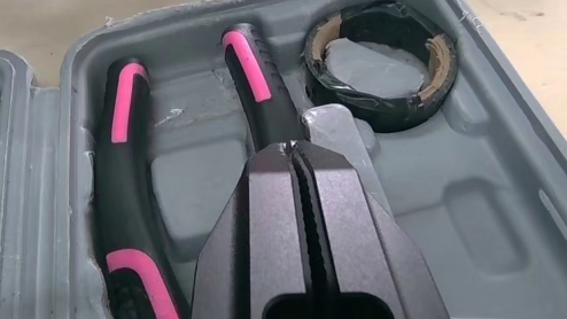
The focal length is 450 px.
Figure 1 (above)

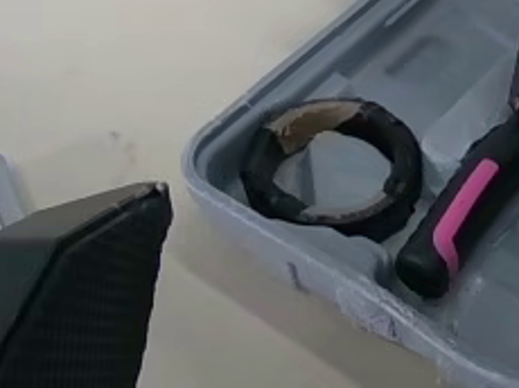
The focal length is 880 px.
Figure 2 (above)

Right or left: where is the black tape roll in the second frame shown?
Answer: right
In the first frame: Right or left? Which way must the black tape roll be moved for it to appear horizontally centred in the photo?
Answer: left
